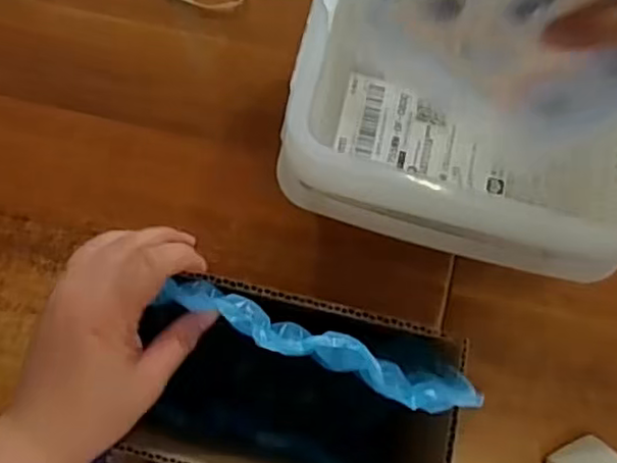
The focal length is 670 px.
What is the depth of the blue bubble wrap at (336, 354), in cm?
36.3
